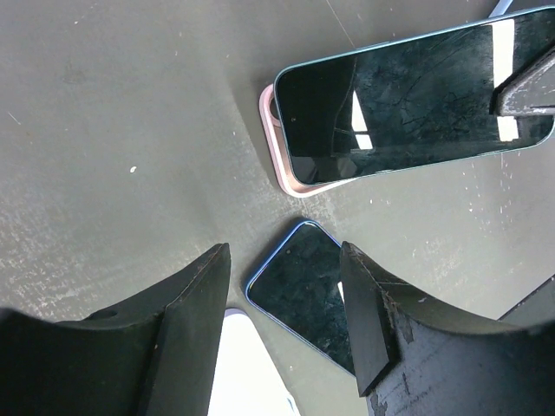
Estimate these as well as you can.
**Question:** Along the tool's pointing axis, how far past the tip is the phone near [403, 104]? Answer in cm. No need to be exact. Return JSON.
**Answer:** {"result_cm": 8}

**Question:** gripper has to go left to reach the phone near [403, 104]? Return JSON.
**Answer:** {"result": false}

